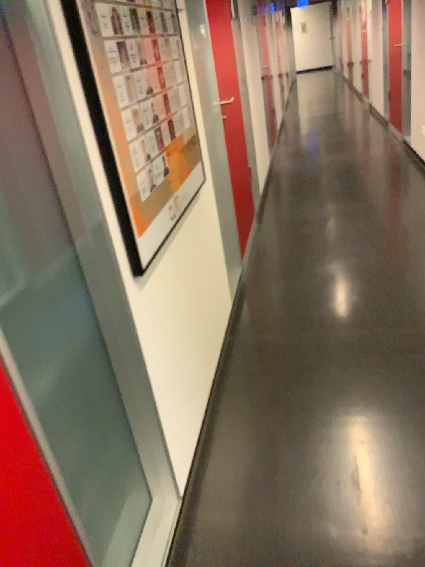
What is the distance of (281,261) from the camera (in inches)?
126

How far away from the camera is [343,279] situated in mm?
2836

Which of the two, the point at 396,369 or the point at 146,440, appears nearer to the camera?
the point at 146,440

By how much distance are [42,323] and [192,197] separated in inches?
40.1

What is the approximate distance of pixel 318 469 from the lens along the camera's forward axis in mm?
1625

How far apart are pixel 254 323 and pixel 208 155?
0.91 m

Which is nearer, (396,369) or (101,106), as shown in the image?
(101,106)

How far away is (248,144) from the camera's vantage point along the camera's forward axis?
13.3 feet

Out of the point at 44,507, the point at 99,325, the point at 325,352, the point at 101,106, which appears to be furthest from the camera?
the point at 325,352

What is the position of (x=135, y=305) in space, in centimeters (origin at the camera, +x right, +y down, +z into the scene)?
(-20, 7, 124)

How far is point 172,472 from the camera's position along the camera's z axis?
1512mm

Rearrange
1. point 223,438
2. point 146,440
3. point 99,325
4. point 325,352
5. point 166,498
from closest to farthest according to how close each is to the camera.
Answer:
point 99,325, point 146,440, point 166,498, point 223,438, point 325,352

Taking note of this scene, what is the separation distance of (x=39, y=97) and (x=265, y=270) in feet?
7.38

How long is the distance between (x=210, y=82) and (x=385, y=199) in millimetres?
2194

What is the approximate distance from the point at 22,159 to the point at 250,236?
2.70 m

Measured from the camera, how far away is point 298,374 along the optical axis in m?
2.11

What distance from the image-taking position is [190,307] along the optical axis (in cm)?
180

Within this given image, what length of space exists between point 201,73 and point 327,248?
1.60m

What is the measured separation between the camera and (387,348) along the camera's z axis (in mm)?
2180

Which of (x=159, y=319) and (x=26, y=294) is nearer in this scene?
(x=26, y=294)

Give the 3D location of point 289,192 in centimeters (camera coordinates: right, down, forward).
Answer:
(74, -80, 452)

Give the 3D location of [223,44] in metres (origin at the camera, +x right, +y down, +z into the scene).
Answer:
(0.07, -1.38, 2.83)

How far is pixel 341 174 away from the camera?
4812 millimetres
